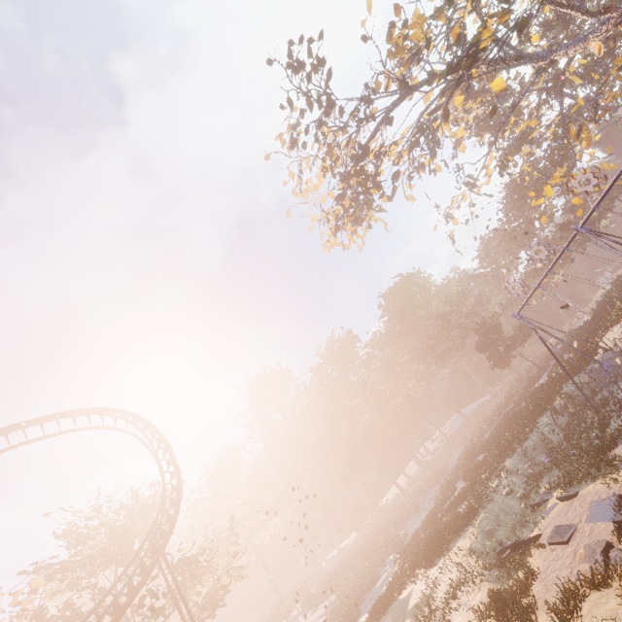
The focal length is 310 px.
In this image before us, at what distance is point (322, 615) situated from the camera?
35.7 m

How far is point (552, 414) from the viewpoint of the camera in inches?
806

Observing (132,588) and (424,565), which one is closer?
(132,588)

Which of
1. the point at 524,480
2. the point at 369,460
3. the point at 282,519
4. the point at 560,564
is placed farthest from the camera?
the point at 282,519

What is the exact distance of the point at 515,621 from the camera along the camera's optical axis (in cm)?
947

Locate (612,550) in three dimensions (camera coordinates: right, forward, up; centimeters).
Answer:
(842, 868, -669)

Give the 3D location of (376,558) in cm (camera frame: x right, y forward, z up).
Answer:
(783, 3712, -2953)

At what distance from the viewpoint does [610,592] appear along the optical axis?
7.74 m

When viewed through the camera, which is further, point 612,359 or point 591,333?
point 591,333

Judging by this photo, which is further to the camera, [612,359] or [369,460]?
[369,460]

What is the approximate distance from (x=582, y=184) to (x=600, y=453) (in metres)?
43.9

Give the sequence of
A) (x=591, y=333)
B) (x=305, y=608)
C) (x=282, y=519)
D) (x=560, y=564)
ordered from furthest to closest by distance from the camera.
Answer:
(x=282, y=519) > (x=305, y=608) > (x=591, y=333) > (x=560, y=564)

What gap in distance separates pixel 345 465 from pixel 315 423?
12.9 meters

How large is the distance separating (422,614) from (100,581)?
80754 mm

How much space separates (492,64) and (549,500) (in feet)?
85.8

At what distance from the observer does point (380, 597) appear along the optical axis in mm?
23016

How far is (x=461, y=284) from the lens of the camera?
56938mm

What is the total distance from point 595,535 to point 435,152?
72.4ft

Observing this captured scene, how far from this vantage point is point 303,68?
17.3 metres

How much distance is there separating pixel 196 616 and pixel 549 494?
2853 centimetres

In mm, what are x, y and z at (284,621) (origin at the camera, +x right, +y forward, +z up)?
(-3685, 42875, -42808)

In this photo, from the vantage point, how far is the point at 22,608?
2042cm

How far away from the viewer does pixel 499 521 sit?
16266 millimetres
